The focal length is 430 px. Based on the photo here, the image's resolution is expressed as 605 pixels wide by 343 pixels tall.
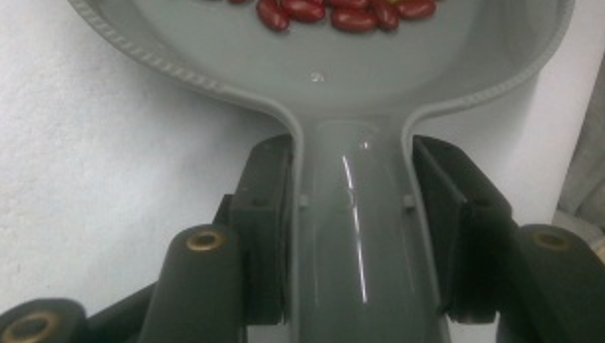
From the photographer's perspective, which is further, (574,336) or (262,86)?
(262,86)

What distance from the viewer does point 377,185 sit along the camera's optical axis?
88 millimetres

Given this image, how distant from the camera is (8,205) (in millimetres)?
116

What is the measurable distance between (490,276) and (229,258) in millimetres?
44

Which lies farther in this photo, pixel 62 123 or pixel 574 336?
pixel 62 123

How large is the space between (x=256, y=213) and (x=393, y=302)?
28mm

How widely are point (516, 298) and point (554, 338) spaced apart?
1.1cm

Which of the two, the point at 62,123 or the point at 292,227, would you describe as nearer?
the point at 292,227

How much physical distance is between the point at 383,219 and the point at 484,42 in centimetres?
9.8

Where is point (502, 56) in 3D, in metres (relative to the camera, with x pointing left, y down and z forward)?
(-0.066, -0.038, 0.138)

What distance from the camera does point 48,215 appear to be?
4.58 inches

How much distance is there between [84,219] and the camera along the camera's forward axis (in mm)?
117

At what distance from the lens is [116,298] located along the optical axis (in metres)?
0.111

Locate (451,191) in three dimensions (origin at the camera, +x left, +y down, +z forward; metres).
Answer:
(-0.027, 0.003, 0.076)

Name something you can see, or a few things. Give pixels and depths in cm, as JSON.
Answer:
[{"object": "red kidney beans", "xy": [302, 8], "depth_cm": 14.3}]

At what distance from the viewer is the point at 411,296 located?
0.075m

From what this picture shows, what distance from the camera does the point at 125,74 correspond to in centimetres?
13.6

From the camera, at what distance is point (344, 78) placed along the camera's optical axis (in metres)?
0.135
